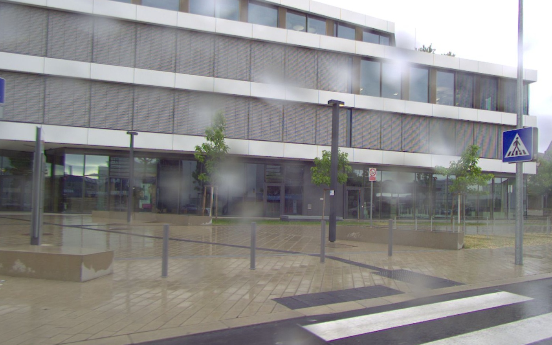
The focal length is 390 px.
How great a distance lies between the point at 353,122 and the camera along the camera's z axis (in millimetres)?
31568

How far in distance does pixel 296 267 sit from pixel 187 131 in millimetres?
12642

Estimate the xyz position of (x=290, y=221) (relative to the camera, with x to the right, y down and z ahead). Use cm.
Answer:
(75, 244, 1973)

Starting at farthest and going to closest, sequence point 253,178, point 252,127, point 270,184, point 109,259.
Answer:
point 253,178 → point 270,184 → point 252,127 → point 109,259

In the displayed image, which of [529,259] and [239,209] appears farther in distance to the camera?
[239,209]

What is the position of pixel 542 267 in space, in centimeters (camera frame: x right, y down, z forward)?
(578, 198, 812)

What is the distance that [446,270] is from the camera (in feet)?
24.1

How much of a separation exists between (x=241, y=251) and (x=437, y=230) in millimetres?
6037

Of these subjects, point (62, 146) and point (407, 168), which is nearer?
point (62, 146)

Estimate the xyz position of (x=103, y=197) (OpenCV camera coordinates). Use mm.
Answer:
(-12250, 1715, 27872)

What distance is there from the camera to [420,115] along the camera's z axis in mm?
33433

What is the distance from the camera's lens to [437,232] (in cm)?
1140

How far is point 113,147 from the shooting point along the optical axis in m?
28.2

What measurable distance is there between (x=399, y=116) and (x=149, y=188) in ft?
68.8

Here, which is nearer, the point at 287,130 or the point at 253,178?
the point at 287,130

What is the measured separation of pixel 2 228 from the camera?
29.4 metres

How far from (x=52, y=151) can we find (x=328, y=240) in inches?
950

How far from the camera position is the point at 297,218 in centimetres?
2407

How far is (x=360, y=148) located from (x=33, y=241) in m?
25.2

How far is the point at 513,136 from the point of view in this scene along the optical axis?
9060 millimetres

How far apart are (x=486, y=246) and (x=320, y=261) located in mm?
5651

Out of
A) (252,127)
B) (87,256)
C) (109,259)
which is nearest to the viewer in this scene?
(87,256)

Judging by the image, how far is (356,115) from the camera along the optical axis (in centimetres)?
3175
